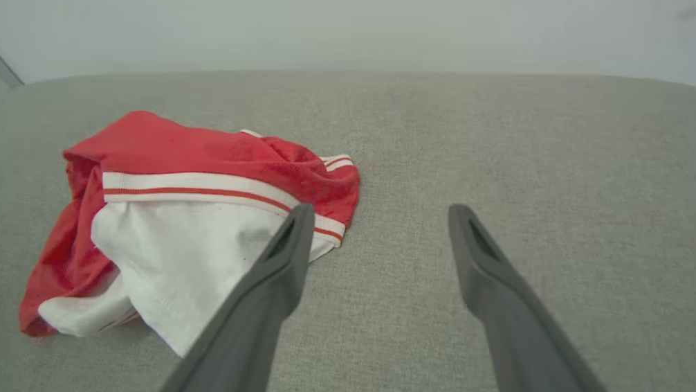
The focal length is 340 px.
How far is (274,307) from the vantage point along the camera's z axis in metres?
0.079

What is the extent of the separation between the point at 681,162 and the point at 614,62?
340 mm

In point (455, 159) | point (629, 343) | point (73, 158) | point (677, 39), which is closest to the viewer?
point (629, 343)

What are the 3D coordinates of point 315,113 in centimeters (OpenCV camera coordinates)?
(-3.5, -9.0, 37.1)

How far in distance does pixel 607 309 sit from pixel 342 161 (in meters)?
0.219

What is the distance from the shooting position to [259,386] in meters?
0.068

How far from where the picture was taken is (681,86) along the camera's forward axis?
37.0 centimetres

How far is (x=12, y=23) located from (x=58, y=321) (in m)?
0.902

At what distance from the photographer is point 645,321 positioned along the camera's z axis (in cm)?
18.8

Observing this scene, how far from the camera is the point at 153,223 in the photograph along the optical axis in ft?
0.666

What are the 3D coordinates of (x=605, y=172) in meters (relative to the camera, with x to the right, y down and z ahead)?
(0.220, -0.020, 0.267)

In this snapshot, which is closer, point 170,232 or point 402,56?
point 170,232

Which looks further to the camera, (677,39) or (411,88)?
(677,39)

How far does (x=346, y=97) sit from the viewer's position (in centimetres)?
39.3

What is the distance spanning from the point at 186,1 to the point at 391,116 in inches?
19.70

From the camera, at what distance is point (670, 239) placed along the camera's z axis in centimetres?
22.1

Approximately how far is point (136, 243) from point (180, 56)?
629 millimetres

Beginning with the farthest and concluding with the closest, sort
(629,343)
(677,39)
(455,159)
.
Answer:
(677,39) → (455,159) → (629,343)

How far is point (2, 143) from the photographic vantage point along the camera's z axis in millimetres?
430

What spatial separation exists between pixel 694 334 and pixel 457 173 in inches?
7.38

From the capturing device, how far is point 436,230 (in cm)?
24.7

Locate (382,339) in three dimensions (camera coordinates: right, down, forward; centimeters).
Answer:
(2.2, 8.8, 20.6)

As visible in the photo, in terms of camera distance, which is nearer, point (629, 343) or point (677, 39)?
point (629, 343)
